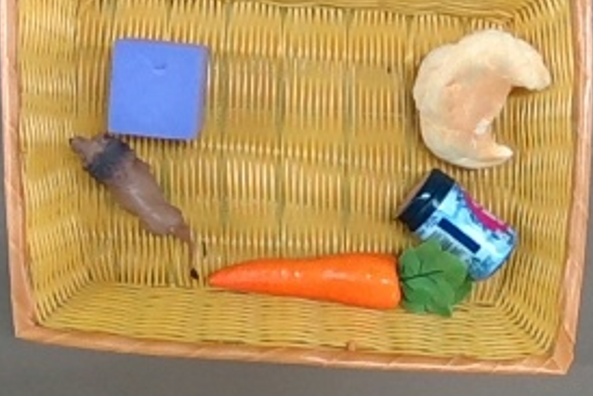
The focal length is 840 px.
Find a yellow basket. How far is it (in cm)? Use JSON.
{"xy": [306, 159], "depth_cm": 62.6}
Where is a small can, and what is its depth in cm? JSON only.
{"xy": [440, 210], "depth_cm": 58.6}
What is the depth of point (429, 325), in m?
0.612
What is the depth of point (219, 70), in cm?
61.8
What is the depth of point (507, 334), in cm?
60.9
